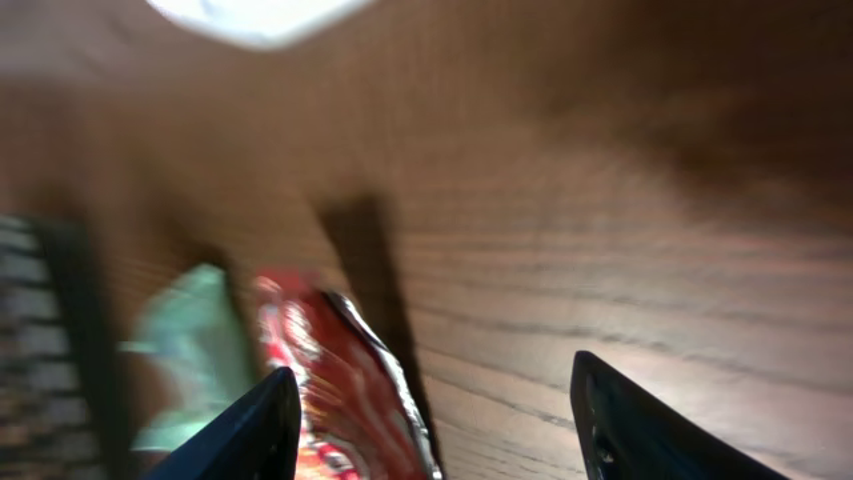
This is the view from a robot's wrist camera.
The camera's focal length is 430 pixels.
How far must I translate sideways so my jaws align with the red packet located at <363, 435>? left: 1.0 in
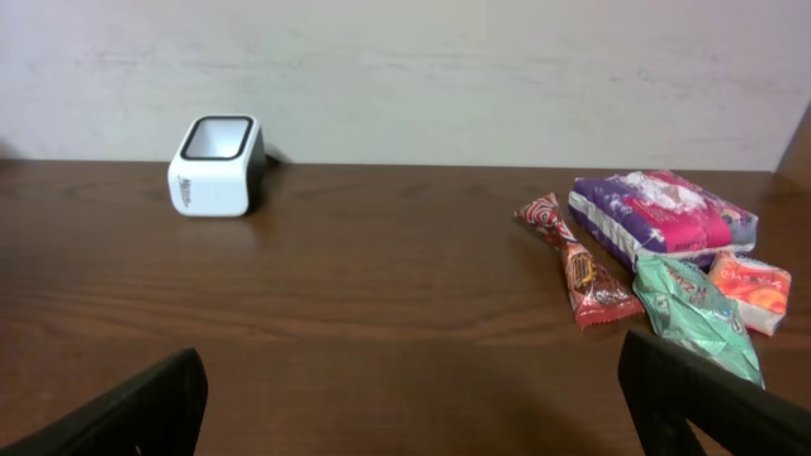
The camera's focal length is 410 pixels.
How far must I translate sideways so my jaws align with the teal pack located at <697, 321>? right: 8.2 in
